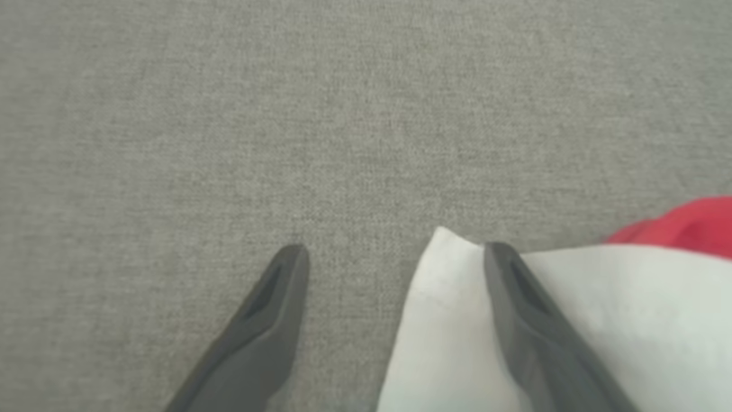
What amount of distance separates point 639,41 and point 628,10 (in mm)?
21

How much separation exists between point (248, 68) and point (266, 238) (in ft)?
0.187

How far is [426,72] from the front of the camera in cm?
14.1

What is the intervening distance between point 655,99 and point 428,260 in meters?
0.105

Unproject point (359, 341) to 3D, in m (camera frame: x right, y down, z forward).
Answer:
(-0.001, 0.029, 0.096)

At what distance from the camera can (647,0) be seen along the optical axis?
0.180m

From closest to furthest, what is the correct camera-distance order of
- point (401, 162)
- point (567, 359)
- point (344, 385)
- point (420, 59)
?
point (567, 359) → point (344, 385) → point (401, 162) → point (420, 59)

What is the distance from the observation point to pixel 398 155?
12.2 cm

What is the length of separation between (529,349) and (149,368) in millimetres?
74

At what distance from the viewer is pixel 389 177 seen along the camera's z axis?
11.8cm

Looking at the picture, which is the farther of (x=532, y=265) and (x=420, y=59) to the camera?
(x=420, y=59)

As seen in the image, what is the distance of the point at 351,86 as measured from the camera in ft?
0.441

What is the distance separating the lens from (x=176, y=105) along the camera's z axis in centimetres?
12.5

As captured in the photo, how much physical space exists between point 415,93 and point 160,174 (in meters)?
0.074

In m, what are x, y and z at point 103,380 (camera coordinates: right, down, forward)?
(-0.052, 0.035, 0.089)

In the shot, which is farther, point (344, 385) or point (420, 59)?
point (420, 59)

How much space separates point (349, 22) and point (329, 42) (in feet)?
0.042

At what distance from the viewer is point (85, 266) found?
0.330ft

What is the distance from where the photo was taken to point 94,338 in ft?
0.305

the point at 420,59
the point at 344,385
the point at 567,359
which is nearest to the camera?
the point at 567,359

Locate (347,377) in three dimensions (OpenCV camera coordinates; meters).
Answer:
(-0.004, 0.036, 0.092)

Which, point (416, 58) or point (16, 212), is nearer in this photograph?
point (16, 212)

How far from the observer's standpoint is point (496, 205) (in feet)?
0.382
